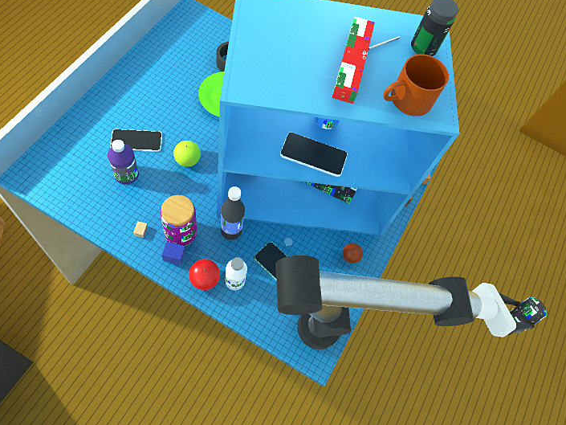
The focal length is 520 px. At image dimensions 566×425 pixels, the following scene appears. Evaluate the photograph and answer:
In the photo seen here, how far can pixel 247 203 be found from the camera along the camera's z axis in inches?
58.10

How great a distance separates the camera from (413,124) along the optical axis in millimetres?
1017

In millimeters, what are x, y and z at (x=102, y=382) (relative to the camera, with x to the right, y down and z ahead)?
(-727, 682, 2098)

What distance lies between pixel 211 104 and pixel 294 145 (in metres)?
0.47

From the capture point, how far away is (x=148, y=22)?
167.9 centimetres

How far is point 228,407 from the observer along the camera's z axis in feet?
6.94

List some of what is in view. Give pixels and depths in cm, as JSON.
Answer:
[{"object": "jar", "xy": [434, 26], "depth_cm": 101.7}, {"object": "bottle", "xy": [235, 274], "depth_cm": 127.7}, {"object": "phone", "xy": [314, 154], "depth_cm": 125.6}, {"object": "box", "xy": [353, 60], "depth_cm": 102.2}]

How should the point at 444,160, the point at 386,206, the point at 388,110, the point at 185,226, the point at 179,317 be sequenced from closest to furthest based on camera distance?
the point at 388,110
the point at 185,226
the point at 386,206
the point at 179,317
the point at 444,160

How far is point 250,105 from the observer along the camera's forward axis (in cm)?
99.0

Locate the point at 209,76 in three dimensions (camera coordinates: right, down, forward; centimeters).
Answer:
(-23.3, -43.2, 164.1)

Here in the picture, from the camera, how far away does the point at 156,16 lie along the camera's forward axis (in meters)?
1.71

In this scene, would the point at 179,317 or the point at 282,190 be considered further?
the point at 179,317

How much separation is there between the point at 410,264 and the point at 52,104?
5.654 ft

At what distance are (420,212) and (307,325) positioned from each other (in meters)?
1.47

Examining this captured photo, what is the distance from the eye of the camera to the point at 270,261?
1412mm

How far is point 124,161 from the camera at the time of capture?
136.6cm

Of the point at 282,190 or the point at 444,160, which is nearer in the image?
the point at 282,190

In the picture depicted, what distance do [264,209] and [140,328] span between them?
3.427 ft
